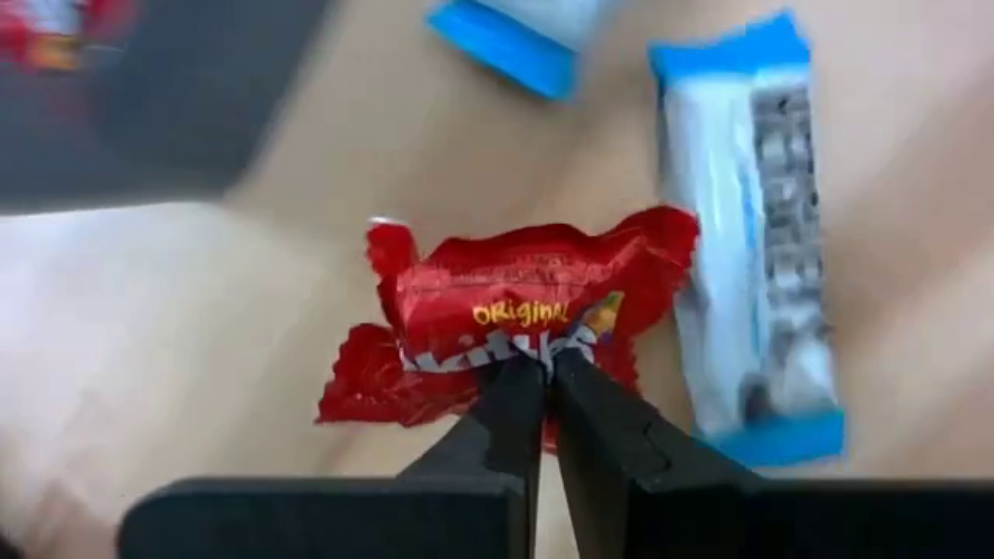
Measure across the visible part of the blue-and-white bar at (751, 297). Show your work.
Real size ≈ 8.4 cm
Edges: (727, 36), (768, 466)
Apparent size = sqrt((768 - 727)^2 + (466 - 36)^2) = 432 px
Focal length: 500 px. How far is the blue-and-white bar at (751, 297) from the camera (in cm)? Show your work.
Depth = focal length * real size / apparent size = 500 * 8.4 / 432 = 9.7 cm
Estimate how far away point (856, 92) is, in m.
0.102
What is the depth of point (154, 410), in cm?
15.2
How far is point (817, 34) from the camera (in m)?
0.102
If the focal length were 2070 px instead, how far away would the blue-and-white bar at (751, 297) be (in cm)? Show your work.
Depth = focal length * real size / apparent size = 2070 * 8.4 / 432 = 40.2 cm
